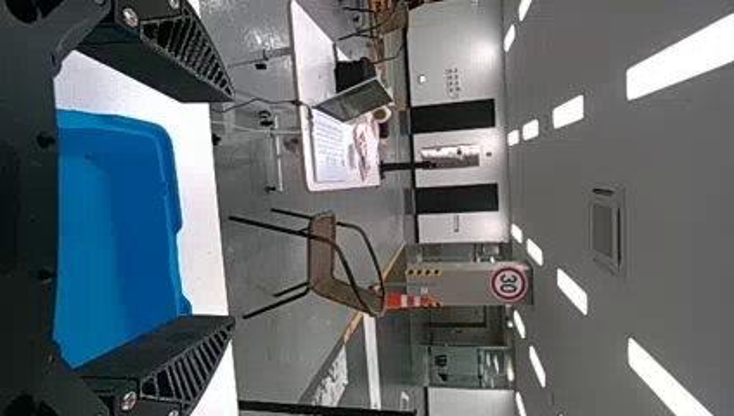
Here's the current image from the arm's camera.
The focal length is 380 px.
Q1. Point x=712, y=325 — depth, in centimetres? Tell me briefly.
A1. Measured from the camera, point x=712, y=325 is 244.2 cm away.

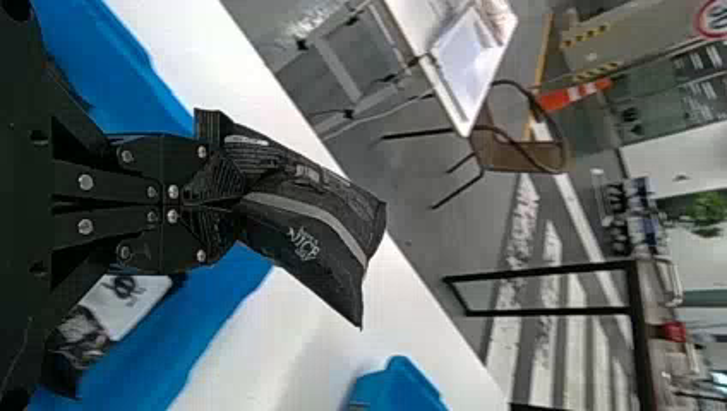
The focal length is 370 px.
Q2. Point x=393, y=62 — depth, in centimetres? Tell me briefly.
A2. Measured from the camera, point x=393, y=62 is 227.9 cm away.

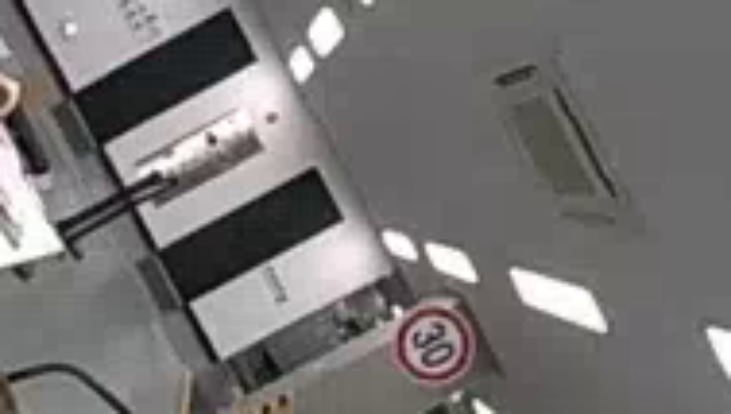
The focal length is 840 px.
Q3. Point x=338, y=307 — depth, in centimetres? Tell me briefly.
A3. Measured from the camera, point x=338, y=307 is 984.6 cm away.

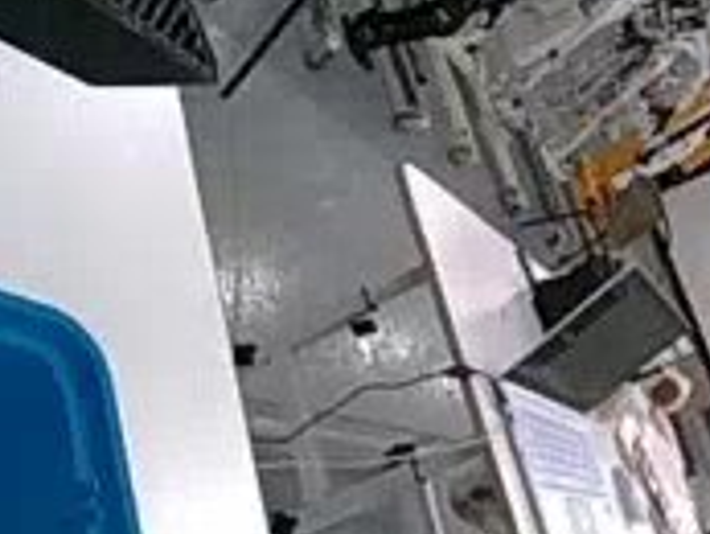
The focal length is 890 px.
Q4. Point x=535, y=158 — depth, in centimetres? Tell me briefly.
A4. Measured from the camera, point x=535, y=158 is 555.7 cm away.

